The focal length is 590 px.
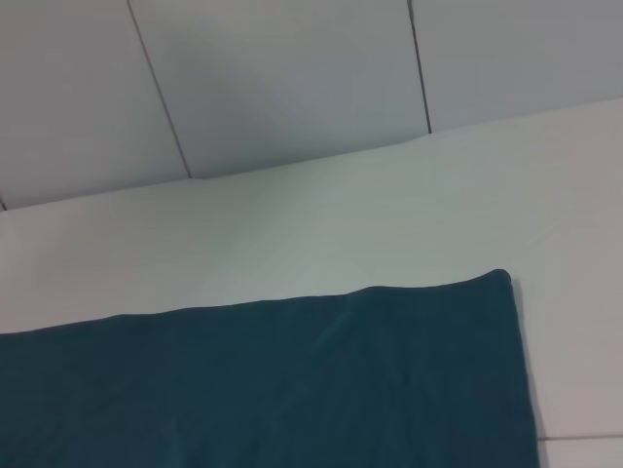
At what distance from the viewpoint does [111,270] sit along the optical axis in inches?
27.25

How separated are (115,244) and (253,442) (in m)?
0.48

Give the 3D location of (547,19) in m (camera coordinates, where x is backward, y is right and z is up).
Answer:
(-0.761, 0.294, 0.278)

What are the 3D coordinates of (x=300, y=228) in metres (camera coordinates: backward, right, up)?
(-0.671, -0.019, 0.009)

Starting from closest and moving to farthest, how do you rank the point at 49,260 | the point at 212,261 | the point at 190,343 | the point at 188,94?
1. the point at 190,343
2. the point at 212,261
3. the point at 49,260
4. the point at 188,94

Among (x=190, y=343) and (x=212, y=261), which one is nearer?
(x=190, y=343)

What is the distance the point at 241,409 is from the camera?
402 mm

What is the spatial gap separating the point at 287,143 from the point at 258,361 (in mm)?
513

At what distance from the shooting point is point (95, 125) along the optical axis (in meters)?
0.96

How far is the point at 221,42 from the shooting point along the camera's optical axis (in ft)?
2.80

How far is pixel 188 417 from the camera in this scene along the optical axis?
1.341 feet

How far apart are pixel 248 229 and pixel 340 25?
0.32 metres

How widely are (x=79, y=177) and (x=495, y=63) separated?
694 mm

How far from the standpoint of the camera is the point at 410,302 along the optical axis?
473mm

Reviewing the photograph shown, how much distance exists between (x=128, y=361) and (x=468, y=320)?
0.914 feet

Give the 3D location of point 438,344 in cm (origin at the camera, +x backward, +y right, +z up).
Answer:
(-41.5, 8.5, -7.6)

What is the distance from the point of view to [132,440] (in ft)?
1.32

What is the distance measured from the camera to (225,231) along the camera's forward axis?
28.33 inches

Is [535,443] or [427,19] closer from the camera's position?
[535,443]

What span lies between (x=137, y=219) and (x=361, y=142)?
1.130ft

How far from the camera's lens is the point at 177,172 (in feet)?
3.17

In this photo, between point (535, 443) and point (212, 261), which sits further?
point (212, 261)

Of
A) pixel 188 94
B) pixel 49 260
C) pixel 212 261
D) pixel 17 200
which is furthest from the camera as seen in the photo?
pixel 17 200
